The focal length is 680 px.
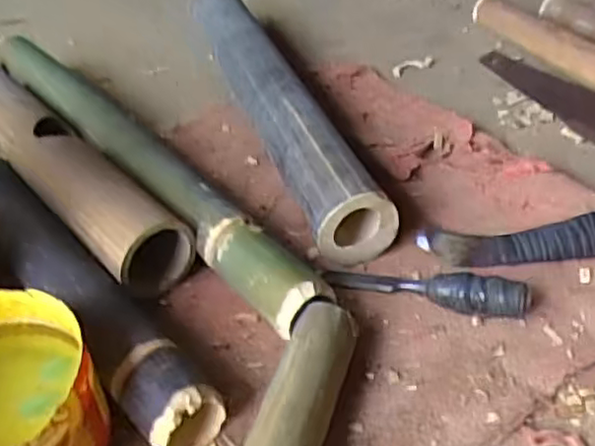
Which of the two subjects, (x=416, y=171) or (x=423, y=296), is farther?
(x=416, y=171)

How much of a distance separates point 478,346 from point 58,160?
1.480 ft

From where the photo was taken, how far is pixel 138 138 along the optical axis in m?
0.750

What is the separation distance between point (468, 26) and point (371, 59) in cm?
17.2

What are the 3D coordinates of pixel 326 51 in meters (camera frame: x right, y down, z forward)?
(0.044, -0.259, 1.030)

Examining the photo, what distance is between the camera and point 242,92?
2.780 feet

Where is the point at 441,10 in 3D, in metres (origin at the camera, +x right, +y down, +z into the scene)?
(0.241, -0.355, 1.126)

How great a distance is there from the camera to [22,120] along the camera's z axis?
0.771m

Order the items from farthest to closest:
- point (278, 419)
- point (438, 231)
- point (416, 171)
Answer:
1. point (416, 171)
2. point (438, 231)
3. point (278, 419)

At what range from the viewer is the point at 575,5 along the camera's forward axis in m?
1.006

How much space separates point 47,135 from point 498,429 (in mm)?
542

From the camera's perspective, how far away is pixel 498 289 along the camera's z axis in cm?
59.3

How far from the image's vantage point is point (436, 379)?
566 millimetres

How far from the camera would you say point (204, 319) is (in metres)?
0.632

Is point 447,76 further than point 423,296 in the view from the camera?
Yes

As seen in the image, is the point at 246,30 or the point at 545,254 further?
the point at 246,30

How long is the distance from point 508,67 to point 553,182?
298mm

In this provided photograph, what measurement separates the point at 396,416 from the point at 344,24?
719 mm

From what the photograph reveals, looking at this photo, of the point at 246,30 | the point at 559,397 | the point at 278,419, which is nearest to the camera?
the point at 278,419

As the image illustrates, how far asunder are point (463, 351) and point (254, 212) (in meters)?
0.279

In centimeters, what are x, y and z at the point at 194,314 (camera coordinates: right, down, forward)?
(-9.5, 8.5, 63.8)

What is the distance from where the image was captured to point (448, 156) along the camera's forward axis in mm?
796

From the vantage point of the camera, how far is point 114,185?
66.6 cm
